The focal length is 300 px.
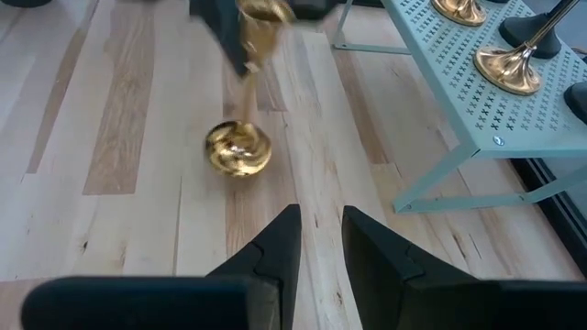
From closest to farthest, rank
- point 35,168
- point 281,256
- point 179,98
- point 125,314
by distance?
point 125,314 → point 281,256 → point 35,168 → point 179,98

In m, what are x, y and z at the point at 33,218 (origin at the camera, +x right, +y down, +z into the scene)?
(-0.230, 0.046, 0.260)

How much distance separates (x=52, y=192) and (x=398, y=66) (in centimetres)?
49.9

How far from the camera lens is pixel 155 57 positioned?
1.304ft

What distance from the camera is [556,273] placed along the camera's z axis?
1.108 ft

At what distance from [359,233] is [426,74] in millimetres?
239

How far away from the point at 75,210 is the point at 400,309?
30.7 centimetres

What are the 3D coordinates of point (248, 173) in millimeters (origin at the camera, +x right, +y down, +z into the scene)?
(-47, 7, 305)

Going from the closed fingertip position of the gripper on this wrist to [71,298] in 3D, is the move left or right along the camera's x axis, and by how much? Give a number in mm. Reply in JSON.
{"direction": "left", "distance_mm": 37}

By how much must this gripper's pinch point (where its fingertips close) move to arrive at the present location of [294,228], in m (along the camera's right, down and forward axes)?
(-0.010, -0.001, -0.025)

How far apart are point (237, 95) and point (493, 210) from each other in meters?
0.357

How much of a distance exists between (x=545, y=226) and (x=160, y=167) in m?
0.467

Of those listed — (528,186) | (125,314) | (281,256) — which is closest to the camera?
(125,314)

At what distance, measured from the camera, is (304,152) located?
361 mm

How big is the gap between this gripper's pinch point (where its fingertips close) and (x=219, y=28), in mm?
169

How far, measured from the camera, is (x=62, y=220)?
0.264 meters

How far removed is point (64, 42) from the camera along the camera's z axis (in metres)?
0.380

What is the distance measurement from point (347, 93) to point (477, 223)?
0.240 metres

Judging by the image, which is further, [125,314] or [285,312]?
[285,312]

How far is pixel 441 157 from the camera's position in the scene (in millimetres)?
403

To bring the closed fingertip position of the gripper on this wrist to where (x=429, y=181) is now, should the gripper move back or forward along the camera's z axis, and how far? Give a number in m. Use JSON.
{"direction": "forward", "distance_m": 0.171}

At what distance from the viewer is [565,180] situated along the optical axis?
0.351m

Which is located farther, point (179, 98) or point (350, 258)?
point (179, 98)

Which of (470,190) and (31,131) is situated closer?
(31,131)

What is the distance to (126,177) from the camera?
0.977ft

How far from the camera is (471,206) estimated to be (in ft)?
1.199

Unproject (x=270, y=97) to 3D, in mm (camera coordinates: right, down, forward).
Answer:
(-32, -93, 400)
